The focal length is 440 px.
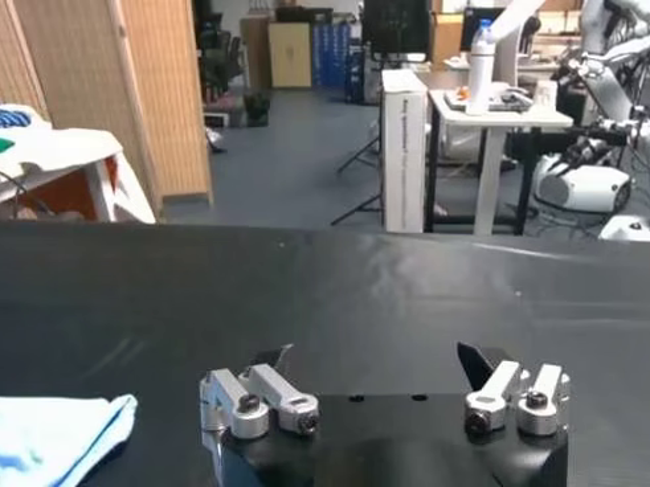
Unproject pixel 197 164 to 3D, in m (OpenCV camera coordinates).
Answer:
(-0.754, -0.469, 2.673)

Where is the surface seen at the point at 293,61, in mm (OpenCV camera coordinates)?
(-516, -3019, 7329)

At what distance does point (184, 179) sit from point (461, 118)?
190.8 cm

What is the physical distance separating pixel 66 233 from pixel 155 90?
192.2cm

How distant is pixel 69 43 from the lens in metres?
2.048

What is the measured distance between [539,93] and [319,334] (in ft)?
3.650

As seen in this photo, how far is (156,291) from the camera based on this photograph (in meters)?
0.478

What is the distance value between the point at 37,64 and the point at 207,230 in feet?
6.885

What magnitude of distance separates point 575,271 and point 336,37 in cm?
740.6

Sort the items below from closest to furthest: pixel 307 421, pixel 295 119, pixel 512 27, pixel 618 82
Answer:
1. pixel 307 421
2. pixel 512 27
3. pixel 618 82
4. pixel 295 119

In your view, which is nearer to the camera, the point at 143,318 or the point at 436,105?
the point at 143,318

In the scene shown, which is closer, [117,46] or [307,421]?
[307,421]

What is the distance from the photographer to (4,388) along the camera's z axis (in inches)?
14.29

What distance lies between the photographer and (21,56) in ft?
6.910

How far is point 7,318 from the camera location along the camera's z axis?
1.473 feet

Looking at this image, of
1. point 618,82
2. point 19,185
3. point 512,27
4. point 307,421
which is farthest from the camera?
point 618,82

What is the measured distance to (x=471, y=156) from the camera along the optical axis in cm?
334.9

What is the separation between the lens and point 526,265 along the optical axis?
48.7 centimetres

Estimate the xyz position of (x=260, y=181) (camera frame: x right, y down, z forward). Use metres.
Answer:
(-0.470, -0.450, 3.254)

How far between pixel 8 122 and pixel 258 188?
201.6cm

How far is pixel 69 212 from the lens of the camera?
4.430 ft

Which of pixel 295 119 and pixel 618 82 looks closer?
pixel 618 82

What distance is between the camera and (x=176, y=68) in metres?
2.394
